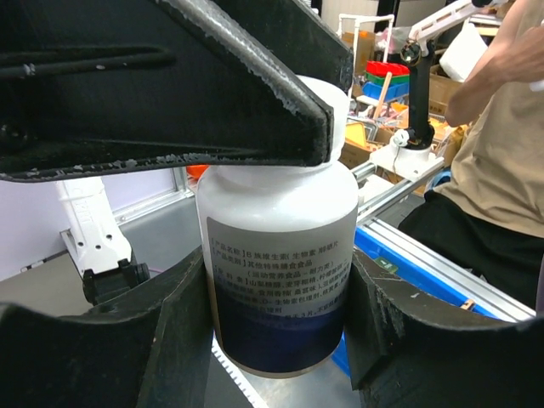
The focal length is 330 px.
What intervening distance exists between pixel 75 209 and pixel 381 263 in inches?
19.03

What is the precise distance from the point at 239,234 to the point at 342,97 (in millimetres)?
45

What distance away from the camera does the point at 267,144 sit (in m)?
0.07

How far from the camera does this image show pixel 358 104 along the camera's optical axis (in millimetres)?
2898

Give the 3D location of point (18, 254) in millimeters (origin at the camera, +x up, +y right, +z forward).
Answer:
(-104, -539, 685)

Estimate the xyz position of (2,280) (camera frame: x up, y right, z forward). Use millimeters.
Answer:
(-149, -535, 642)

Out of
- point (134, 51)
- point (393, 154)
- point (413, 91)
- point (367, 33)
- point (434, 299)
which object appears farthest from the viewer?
point (367, 33)

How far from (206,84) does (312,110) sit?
0.02m

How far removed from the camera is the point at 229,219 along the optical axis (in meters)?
0.09

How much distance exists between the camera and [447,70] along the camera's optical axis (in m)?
2.91

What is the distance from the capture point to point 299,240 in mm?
88

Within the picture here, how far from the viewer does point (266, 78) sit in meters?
0.06

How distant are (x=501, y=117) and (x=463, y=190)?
0.21 m

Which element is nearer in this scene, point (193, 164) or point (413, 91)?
point (193, 164)

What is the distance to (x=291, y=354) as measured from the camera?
10.6 centimetres

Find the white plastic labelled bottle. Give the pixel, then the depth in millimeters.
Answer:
(280, 213), 86 millimeters

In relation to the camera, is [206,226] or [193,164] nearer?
[193,164]

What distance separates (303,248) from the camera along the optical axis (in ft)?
0.29
